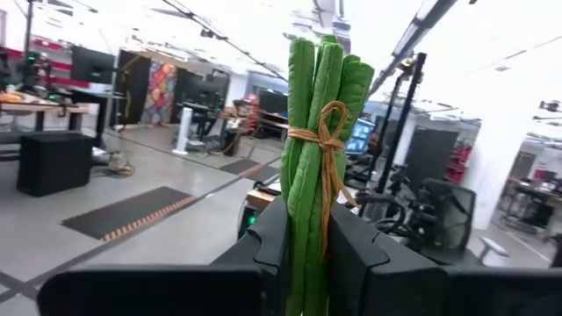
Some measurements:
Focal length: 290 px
Question: Which sits further from the lens, point (328, 168) or point (116, 89)?
Answer: I'd go with point (116, 89).

Question: What's the depth to point (196, 175)?
Answer: Close to 4.43 meters.

Question: Which is closer to where the photo was taken from, point (313, 72) or point (66, 160)?
Answer: Going with point (313, 72).

Question: Report the point-to-point distance between point (66, 160) and point (328, 168).
Answer: About 3.62 meters, straight-line.

Question: Camera-to-point (56, 176) range?
Answer: The depth is 2.86 meters.

Question: How far into the scene is point (101, 220), counting from the camera?
Answer: Around 2.60 meters.

